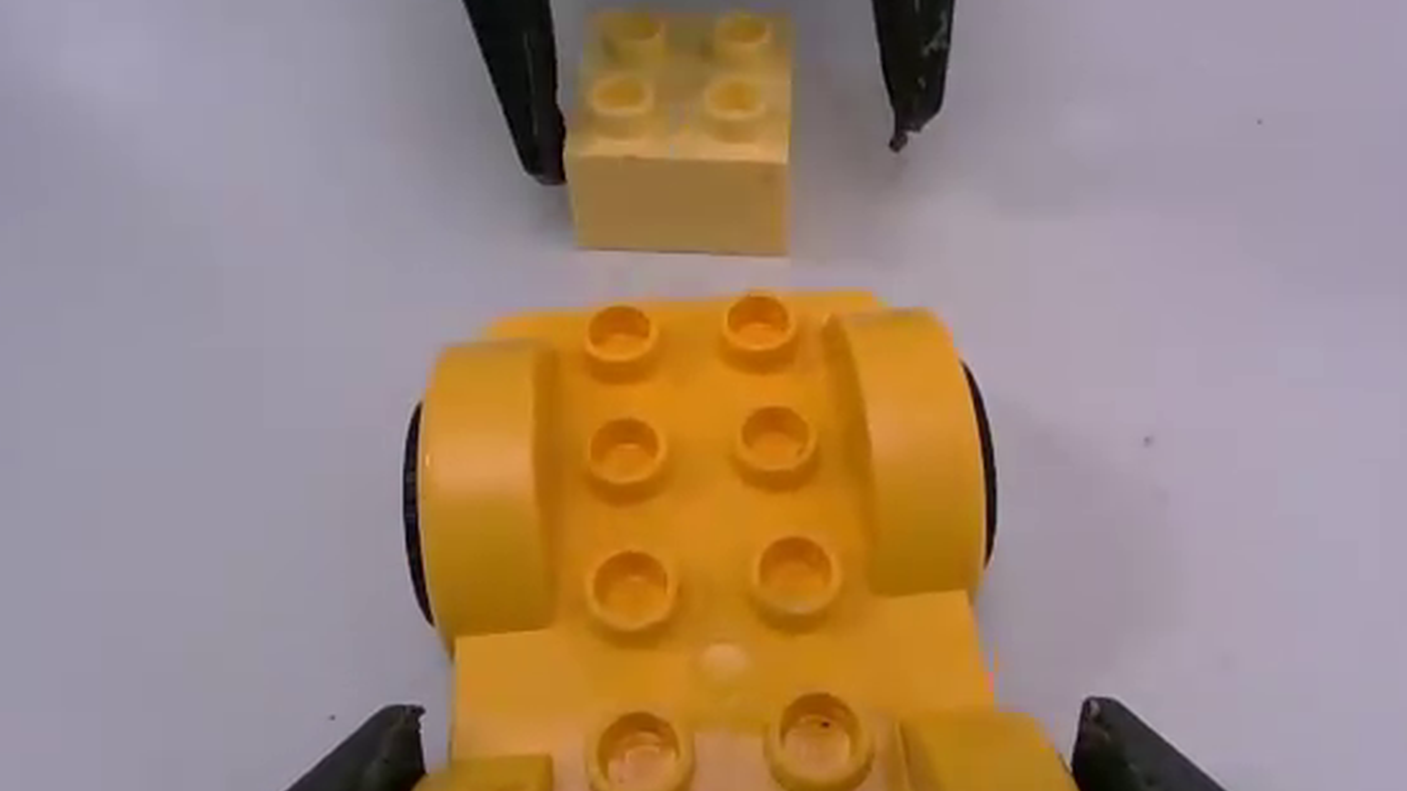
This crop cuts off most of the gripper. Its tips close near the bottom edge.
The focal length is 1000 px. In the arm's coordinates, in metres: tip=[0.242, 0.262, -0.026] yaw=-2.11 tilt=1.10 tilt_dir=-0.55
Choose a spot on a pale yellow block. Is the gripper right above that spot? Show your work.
Pale yellow block: at (678, 193)
Spot straight below the gripper: (760, 764)
Error right in the image ~ -0.012 m
Error up in the image ~ 0.083 m
Image right, in the arm's axes = (cos(yaw), sin(yaw)) = (cos(-2.11), sin(-2.11)) = (-0.513, -0.858)
Image up, in the arm's axes = (-sin(yaw), cos(yaw)) = (0.858, -0.513)
Move = error right * image right + error up * image up = -0.012 * (-0.513, -0.858) + 0.083 * (0.858, -0.513) = (0.077, -0.032) m
Goal = tip + move = (0.242, 0.262) + (0.077, -0.032) = (0.319, 0.230) m
Distance to move = sqrt(0.077**2 + (-0.032)**2) = 0.083 m
Lined up (within 0.02 m)? 0.083 >= 0.02, so no
